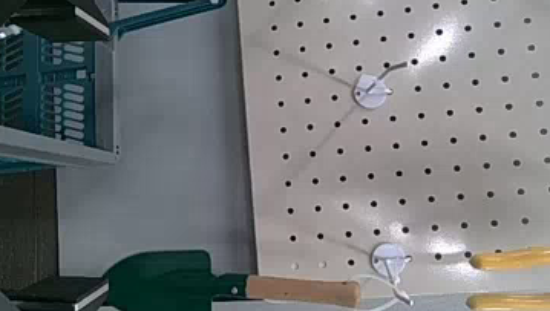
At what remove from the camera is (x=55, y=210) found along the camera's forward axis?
41.3 cm

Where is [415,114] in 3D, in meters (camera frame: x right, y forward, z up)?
(0.147, 0.347, 0.043)

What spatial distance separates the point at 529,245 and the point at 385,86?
212 mm

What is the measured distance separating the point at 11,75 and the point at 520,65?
20.02 inches

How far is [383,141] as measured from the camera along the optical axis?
0.348 meters

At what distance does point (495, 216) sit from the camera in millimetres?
332

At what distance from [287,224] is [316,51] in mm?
190

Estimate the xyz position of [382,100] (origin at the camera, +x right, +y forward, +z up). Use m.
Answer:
(0.112, 0.350, 0.058)

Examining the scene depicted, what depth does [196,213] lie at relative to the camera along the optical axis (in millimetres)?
393

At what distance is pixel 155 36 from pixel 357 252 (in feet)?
1.155

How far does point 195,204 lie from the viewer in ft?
1.293

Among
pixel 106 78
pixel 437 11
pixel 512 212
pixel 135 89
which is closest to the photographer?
pixel 106 78

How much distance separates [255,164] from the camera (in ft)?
1.182

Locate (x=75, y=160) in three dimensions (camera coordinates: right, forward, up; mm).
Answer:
(-157, 257, -4)

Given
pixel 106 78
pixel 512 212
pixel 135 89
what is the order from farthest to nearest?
1. pixel 135 89
2. pixel 512 212
3. pixel 106 78

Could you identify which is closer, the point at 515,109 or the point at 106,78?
the point at 106,78

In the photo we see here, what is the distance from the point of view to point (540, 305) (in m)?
0.248

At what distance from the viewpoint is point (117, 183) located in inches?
16.02

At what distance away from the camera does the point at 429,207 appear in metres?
0.338

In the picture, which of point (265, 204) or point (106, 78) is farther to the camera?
point (265, 204)

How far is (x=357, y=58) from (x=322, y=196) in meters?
0.153

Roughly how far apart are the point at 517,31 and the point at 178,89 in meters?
0.376

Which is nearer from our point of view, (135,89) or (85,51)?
(85,51)
